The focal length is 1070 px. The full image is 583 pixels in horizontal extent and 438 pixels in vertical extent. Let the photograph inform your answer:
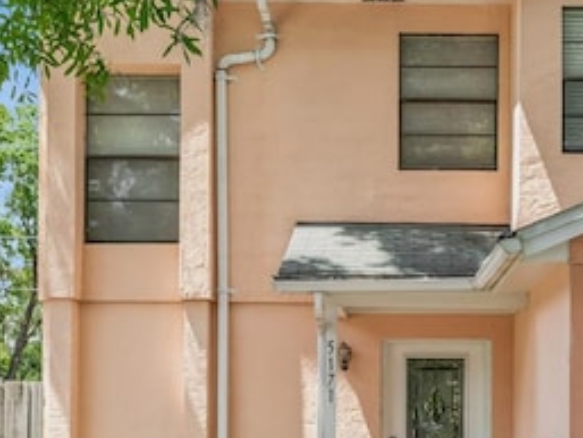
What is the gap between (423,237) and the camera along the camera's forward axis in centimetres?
1071

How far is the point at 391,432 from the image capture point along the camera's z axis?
10983 mm

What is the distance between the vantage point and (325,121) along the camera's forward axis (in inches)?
447

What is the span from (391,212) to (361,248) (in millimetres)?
1000

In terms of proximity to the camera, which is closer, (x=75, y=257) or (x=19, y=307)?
(x=75, y=257)

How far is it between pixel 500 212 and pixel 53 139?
15.4ft

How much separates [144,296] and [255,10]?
321cm

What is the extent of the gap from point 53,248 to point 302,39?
337 centimetres

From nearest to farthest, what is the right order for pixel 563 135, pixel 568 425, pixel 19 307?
pixel 568 425 < pixel 563 135 < pixel 19 307

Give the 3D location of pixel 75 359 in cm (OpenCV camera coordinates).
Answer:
(-221, 146, 1123)

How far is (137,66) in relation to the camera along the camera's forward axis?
38.0 feet

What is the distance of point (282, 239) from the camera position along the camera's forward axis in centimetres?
1127

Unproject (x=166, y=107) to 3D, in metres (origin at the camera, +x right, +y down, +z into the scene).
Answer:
(-1.30, -1.16, 11.63)

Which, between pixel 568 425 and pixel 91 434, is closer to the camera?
pixel 568 425

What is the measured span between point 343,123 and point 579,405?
4842 millimetres

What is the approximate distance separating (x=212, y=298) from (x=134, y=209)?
1300 mm

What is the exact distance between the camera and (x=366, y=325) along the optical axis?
36.2 ft

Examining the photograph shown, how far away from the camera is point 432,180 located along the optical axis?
11.2 meters

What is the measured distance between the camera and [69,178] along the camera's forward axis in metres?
11.4

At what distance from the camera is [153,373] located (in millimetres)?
11277

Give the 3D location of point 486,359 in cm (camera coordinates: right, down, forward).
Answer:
(202, 145, 1094)

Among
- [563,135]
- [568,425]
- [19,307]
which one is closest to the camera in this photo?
[568,425]

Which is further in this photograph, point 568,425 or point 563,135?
point 563,135
